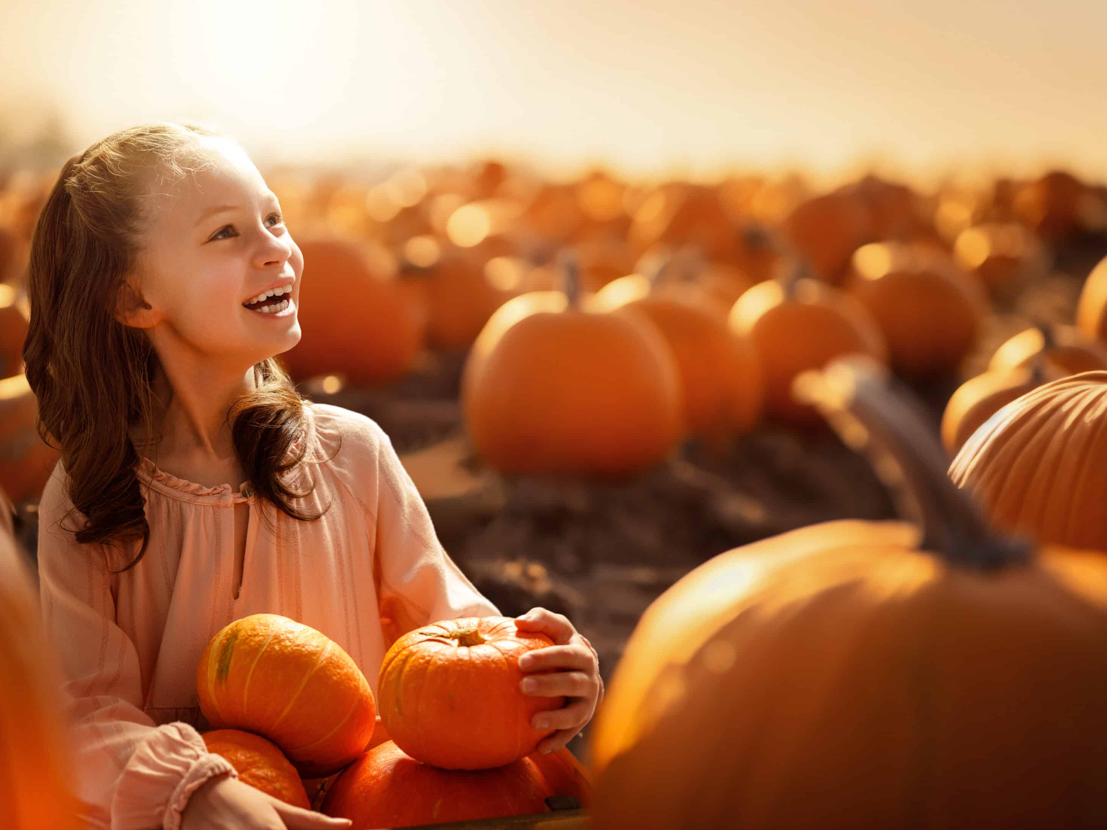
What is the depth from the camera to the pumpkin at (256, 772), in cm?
154.8
